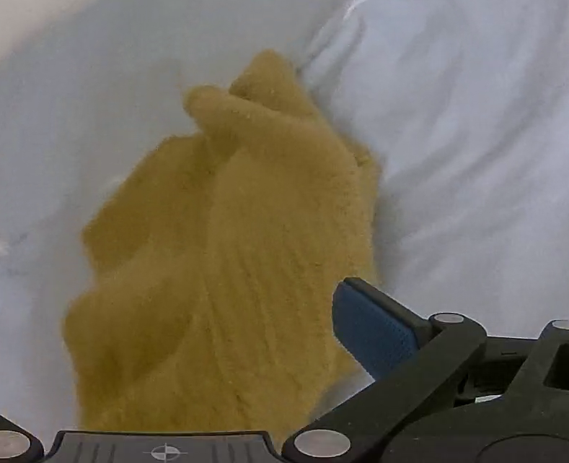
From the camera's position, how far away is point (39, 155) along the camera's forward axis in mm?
677

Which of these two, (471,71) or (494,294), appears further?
(471,71)

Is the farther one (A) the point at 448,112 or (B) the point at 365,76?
(B) the point at 365,76

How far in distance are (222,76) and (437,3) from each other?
0.856ft

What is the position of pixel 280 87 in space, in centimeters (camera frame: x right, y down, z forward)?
(-0.1, -11.3, 41.5)

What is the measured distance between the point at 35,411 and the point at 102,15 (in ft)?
2.59

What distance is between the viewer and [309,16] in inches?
21.54

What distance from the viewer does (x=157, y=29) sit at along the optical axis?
2.389ft

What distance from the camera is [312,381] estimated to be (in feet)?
0.88

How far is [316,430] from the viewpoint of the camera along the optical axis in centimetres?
6.6

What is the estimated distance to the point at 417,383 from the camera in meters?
0.08

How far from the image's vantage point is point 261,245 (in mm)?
295

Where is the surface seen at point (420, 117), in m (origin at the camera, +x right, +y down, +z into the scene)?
(0.089, -0.070, 0.335)

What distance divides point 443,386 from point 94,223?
0.45m

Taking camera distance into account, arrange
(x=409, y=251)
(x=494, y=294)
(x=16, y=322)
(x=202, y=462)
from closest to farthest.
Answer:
1. (x=202, y=462)
2. (x=494, y=294)
3. (x=409, y=251)
4. (x=16, y=322)

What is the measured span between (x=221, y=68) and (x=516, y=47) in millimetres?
345

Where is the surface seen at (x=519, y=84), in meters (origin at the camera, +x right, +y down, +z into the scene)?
(0.150, -0.084, 0.304)

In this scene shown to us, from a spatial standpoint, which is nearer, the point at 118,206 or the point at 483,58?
the point at 483,58

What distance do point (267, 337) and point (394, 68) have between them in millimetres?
212

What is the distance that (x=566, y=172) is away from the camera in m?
0.26

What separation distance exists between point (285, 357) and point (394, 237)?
0.293 ft

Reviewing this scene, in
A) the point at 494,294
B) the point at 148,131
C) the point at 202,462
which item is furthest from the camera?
the point at 148,131

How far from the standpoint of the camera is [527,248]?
0.825 ft
